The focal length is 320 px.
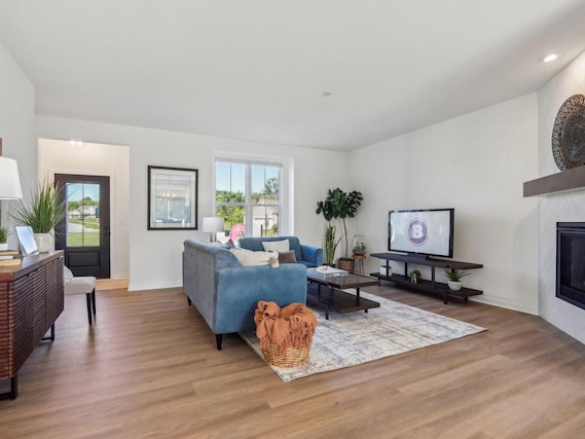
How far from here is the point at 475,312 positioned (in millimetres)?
3865

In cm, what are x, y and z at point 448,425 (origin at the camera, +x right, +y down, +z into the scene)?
(84, 111, 174)

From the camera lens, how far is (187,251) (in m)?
3.94

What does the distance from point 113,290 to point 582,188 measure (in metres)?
5.97

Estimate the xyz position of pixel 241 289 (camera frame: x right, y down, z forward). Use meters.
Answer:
(-0.44, 0.59, 2.72)

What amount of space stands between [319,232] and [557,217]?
4014mm

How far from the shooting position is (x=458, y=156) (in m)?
4.63

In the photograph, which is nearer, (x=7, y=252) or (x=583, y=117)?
(x=7, y=252)

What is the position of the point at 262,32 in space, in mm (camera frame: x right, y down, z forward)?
(-233, -1458, 2502)

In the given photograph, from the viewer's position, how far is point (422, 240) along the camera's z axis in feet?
15.9

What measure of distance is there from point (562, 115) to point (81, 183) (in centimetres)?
718

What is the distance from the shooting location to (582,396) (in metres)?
2.04

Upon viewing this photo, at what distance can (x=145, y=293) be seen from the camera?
4.77 m

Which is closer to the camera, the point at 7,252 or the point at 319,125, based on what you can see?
the point at 7,252

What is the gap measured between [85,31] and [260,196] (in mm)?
4131

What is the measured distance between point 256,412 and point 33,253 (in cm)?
224

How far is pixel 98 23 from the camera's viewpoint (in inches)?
93.4

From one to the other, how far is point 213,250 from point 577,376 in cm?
290

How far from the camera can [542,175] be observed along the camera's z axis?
3644 mm

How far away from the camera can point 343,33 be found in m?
2.52

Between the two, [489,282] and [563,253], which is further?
[489,282]

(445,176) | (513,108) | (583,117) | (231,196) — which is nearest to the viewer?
(583,117)

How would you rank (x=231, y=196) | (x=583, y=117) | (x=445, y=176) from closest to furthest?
(x=583, y=117)
(x=445, y=176)
(x=231, y=196)
